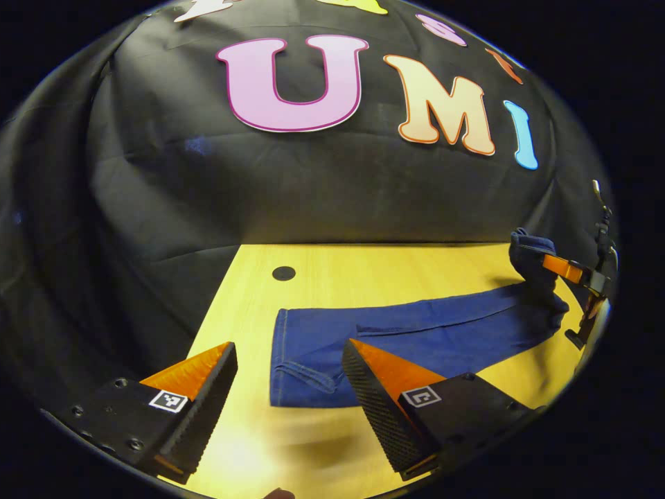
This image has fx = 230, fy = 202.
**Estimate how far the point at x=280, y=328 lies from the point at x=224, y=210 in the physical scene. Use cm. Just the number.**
33.3

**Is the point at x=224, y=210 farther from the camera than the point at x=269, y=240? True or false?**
False

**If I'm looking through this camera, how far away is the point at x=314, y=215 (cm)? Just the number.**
51.9

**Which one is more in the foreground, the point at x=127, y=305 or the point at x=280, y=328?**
point at x=280, y=328

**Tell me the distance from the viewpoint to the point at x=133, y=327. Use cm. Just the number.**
42.1

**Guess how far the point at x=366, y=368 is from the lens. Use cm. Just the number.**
10.7

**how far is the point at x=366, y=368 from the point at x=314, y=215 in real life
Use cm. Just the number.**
44.9

